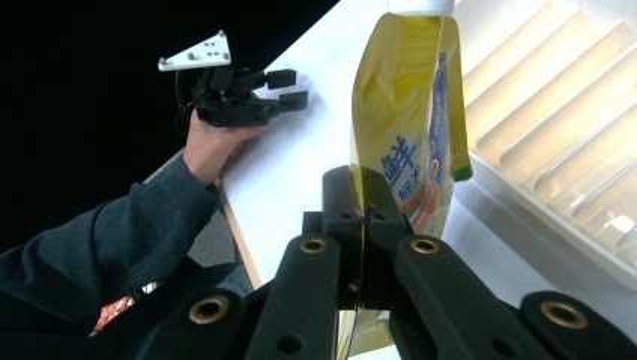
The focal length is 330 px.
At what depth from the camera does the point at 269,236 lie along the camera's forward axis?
37.2cm

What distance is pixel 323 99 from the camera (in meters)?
0.43

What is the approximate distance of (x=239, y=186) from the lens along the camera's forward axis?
437 millimetres

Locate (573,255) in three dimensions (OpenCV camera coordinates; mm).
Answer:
(179, 54, 227)

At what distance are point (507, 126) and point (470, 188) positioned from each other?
5.9cm

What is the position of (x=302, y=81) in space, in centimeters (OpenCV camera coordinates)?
(-2.2, -14.3, 47.5)

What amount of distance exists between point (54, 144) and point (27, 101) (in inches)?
3.77

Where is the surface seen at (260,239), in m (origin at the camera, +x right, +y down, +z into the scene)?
(-0.066, 0.069, 0.376)

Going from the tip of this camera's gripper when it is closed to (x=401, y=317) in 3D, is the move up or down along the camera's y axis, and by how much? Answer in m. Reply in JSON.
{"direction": "down", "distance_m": 0.024}

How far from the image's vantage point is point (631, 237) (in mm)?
216

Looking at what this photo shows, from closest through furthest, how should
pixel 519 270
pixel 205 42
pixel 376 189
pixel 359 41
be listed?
pixel 376 189 → pixel 519 270 → pixel 205 42 → pixel 359 41

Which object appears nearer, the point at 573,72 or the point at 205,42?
the point at 573,72

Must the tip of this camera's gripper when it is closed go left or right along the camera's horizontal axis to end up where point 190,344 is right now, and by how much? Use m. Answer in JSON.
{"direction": "left", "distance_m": 0.028}

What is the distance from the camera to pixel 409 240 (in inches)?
2.95

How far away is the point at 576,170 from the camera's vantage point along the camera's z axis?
24.5 centimetres

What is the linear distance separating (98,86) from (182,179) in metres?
0.39

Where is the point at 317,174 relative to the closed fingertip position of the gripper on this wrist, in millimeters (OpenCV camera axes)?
(-9, -12, 269)

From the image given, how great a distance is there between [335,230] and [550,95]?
0.863 ft

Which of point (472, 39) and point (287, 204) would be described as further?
point (287, 204)

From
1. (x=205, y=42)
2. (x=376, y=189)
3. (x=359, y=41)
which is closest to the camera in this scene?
(x=376, y=189)

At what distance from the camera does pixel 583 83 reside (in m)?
0.25

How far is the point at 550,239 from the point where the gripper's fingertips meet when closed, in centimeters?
20.9

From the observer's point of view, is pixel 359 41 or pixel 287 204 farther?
pixel 359 41

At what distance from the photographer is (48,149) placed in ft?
2.19

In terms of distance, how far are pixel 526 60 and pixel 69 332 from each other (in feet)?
2.02

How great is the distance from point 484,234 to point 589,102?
0.423 feet

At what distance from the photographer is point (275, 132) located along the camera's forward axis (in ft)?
1.49
